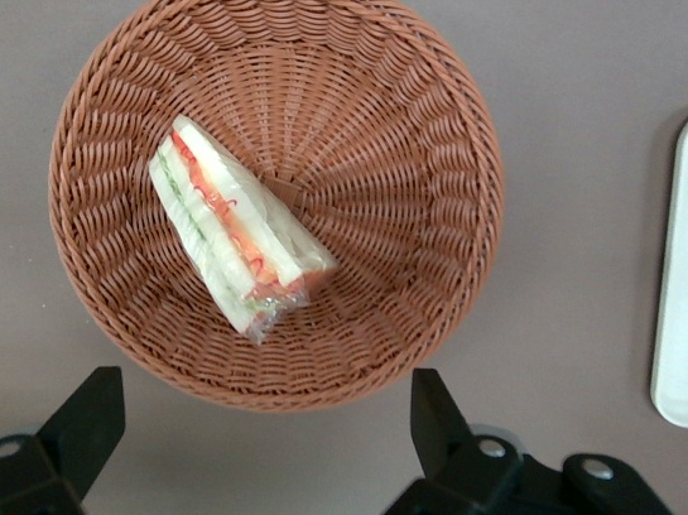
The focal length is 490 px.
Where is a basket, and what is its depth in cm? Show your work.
Position in the image: (431, 97)
Endpoints: (145, 5), (405, 370)
Span in the image = sqrt((405 - 145)**2 + (370 - 5)**2) = 448 px
Actual span ~ 28.9 cm
Depth = focal length * actual span / span in the image = 490 * 28.9 / 448 = 31.6 cm
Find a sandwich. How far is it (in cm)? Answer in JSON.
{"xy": [235, 230], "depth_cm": 27.2}
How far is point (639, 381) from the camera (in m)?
0.407
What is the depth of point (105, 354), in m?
0.402
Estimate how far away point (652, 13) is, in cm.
34.0
